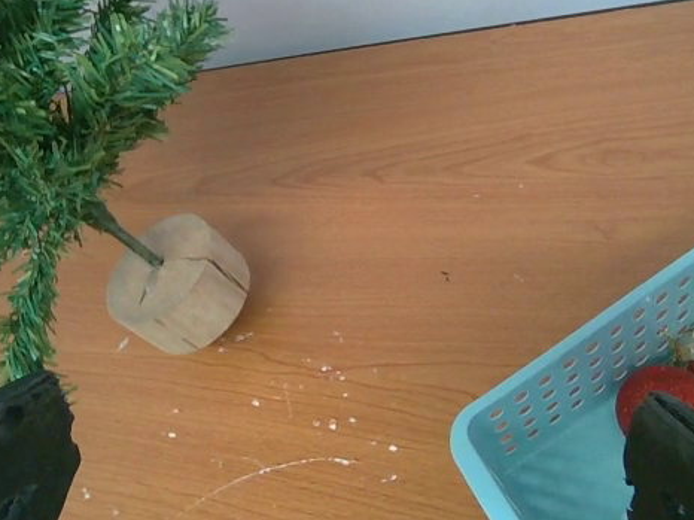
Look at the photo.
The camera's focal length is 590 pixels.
In the photo, does the basket at (x=536, y=446) sit to the right or to the left of the fingertips? Answer: right
quick one: in the image, would the tree at (x=8, y=128) go down or up to get to the basket at (x=536, y=446)? Answer: down
Tell me if the tree at (x=8, y=128) is on the right or left side of the gripper as shown in the photo. Answer: left
